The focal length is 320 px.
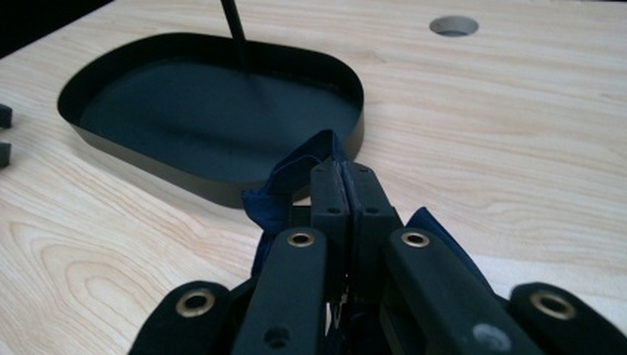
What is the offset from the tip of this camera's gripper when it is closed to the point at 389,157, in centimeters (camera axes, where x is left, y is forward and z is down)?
(-4.6, 11.8, -2.1)

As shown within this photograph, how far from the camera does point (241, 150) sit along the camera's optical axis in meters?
0.254

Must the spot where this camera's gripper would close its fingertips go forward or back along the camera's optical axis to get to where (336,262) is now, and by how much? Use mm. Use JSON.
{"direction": "back", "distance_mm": 31}

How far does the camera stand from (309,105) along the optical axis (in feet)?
0.911

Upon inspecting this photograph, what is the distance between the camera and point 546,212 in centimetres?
18.7

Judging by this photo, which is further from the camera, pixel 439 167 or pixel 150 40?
pixel 150 40

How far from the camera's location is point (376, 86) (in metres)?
0.288

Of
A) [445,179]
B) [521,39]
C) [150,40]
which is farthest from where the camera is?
[150,40]

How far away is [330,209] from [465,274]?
0.035m

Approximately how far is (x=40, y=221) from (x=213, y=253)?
14.5 cm

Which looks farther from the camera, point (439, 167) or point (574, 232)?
point (439, 167)

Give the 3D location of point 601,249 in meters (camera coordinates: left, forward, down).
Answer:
(-0.154, 0.170, 0.038)

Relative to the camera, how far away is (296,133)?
257 millimetres

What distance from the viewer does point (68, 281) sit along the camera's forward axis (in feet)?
0.654

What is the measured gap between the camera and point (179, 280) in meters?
0.190

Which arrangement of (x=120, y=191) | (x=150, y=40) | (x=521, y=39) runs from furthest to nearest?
(x=150, y=40) > (x=521, y=39) > (x=120, y=191)

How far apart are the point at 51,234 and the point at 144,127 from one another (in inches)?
4.39

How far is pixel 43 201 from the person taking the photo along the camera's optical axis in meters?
0.249

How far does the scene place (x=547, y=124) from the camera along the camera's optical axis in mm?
232

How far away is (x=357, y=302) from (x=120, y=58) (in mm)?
380

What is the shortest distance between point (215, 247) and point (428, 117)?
0.185 metres

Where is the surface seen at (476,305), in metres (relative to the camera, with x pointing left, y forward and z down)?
(-0.027, 0.052, 0.021)

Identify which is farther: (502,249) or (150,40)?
(150,40)

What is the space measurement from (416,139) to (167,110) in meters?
0.226

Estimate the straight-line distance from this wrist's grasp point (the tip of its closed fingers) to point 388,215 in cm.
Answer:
3.5

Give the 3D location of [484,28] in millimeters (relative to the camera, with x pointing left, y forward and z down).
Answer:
(-176, 329, -153)

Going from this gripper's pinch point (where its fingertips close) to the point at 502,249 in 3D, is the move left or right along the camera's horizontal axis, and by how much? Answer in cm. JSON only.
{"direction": "right", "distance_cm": 9.6}
